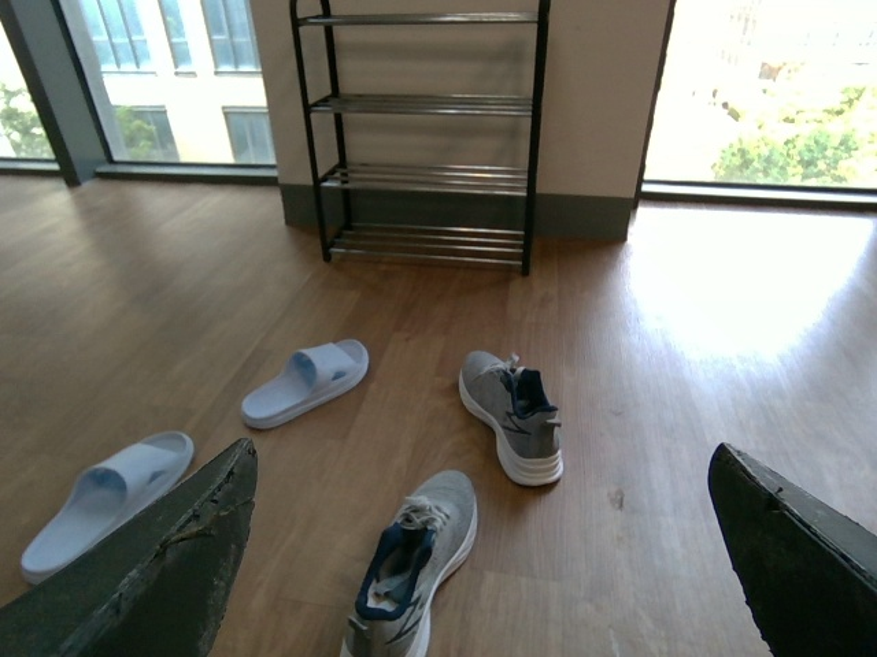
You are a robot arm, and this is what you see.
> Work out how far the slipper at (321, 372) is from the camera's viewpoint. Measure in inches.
34.2 in
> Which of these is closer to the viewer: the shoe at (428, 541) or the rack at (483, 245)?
The shoe
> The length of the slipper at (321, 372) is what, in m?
0.225 m
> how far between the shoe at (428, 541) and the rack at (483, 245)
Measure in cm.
100.9 cm
